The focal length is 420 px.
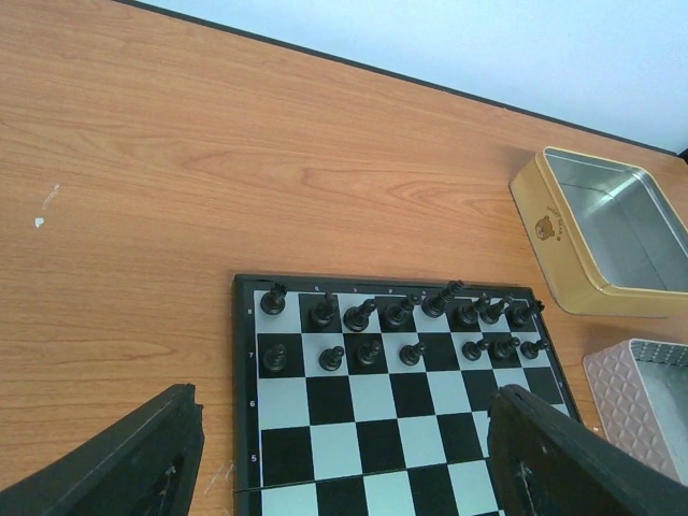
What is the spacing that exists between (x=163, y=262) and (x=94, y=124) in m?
0.145

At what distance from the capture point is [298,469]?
25.4 cm

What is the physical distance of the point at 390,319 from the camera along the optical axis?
12.70 inches

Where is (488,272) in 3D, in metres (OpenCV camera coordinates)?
(0.148, 0.013, 0.419)

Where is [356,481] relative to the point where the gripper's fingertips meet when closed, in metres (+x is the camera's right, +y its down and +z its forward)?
(0.009, 0.104, 0.166)

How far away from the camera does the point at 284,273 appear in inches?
13.35

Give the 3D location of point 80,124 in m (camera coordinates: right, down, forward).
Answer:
(-0.216, -0.112, 0.345)

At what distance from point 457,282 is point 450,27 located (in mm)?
384

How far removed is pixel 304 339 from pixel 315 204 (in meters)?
0.139

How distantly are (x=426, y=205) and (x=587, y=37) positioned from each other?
36.0cm

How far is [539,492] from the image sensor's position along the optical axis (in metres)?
0.079

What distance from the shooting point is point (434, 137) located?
50.5 centimetres

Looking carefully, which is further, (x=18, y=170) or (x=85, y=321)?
(x=18, y=170)

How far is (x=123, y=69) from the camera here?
15.47 inches

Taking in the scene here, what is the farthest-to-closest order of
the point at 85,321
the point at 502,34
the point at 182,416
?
the point at 502,34
the point at 85,321
the point at 182,416

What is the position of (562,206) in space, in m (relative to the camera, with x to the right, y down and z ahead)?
(0.229, -0.054, 0.430)

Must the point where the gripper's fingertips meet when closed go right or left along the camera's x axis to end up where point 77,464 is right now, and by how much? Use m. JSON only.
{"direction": "left", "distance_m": 0.040}

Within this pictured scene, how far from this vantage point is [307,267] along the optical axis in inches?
13.78

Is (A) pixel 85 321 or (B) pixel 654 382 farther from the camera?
(B) pixel 654 382

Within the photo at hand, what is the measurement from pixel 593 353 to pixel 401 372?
0.229m

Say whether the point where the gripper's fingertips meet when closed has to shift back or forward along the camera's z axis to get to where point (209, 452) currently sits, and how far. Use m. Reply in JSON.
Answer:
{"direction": "forward", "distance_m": 0.161}

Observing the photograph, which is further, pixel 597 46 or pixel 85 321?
pixel 597 46

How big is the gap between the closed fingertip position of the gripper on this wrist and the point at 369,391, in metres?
0.208

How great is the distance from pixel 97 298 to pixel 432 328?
0.811 feet

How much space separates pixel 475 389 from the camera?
32.4 cm

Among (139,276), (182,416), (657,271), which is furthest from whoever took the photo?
(657,271)

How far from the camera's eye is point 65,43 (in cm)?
38.5
